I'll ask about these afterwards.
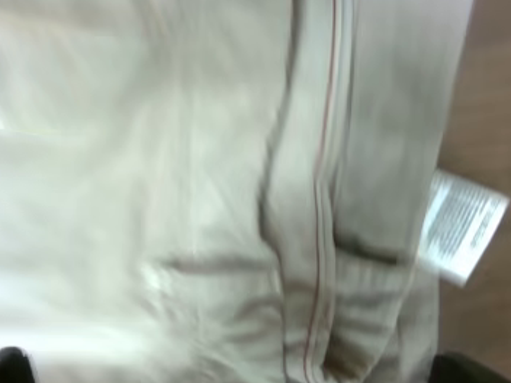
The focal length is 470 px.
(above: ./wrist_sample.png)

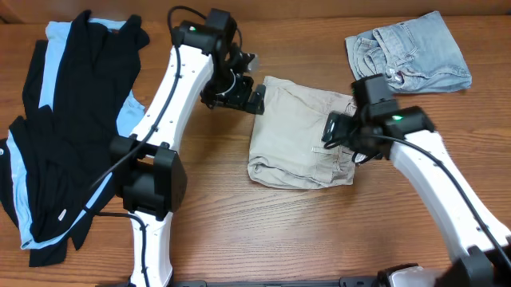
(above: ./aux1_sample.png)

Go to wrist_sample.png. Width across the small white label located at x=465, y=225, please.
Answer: Something like 2.8 cm.
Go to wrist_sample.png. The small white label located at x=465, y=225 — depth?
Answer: Roughly 20.2 cm from the viewpoint.
